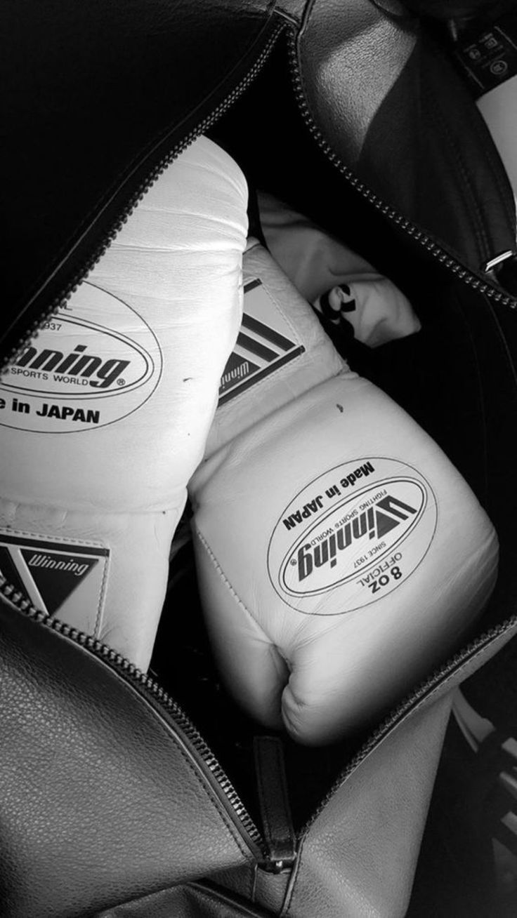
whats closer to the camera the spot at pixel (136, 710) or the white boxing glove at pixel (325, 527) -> The spot at pixel (136, 710).
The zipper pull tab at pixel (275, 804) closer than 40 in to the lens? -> Yes.
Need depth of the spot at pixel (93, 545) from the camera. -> About 59 cm.
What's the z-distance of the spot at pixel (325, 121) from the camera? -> About 62 cm.
